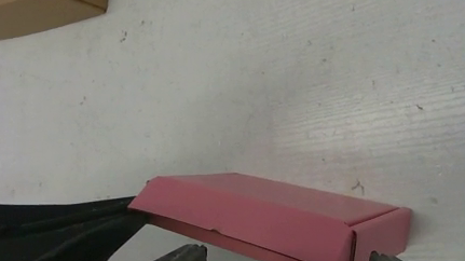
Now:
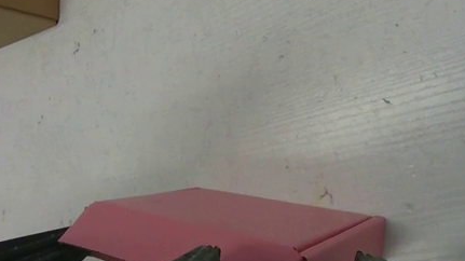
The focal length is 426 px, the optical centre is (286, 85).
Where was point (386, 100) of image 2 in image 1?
[419, 106]
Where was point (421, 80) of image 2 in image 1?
[452, 91]
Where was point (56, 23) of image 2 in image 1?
[104, 12]
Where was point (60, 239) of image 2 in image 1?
[130, 206]
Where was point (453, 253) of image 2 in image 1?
out of view
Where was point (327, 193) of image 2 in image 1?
[359, 185]
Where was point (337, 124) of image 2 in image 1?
[372, 124]
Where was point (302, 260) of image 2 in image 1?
[352, 233]
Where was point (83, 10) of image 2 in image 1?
[132, 2]
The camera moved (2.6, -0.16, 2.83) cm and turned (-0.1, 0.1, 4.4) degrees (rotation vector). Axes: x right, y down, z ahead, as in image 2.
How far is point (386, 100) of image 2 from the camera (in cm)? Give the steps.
Match in image 1: (419, 106)
Lens distortion: small
Corrected for the turn = (419, 106) rotated by (0.1, -0.1, -4.4) degrees = (419, 95)
Disparity in x = 419 - 386 = 33 px
Pixels from centre = 419 - 286 = 133 px
Depth = (focal length * move right - pixels from centre * move ahead) / disparity = (426 * 2.6 - 133 * 2.83) / 33 = (1107.6 - 376.39) / 33 = 731.21 / 33 = 22.2 cm
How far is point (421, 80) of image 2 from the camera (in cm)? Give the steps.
Match in image 1: (452, 91)
Lens distortion: small
Corrected for the turn = (452, 91) rotated by (0.1, -0.1, -4.4) degrees = (451, 78)
Disparity in x = 451 - 421 = 30 px
Pixels from centre = 451 - 286 = 165 px
Depth = (focal length * move right - pixels from centre * move ahead) / disparity = (426 * 2.6 - 165 * 2.83) / 30 = (1107.6 - 466.95) / 30 = 640.65 / 30 = 21.4 cm
